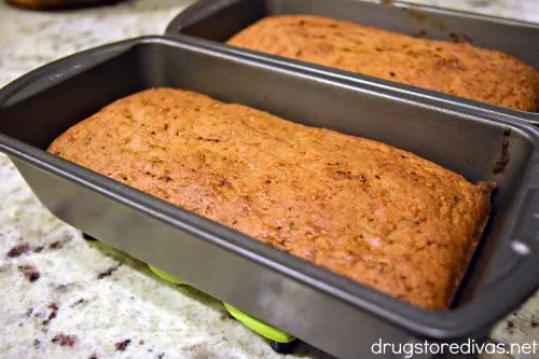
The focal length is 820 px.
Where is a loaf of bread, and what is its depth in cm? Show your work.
Pixel: (294, 189)
Opposite edges: (71, 127), (475, 244)
Span in the image = √((475 - 71)² + (244 - 127)²) = 421 px
Physical span ≈ 19.0 cm
Depth = focal length × physical span / span in the image = 820 × 19.0 / 421 = 37.0 cm
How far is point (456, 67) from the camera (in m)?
0.466
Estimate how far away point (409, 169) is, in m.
0.377
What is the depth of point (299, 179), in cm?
37.2
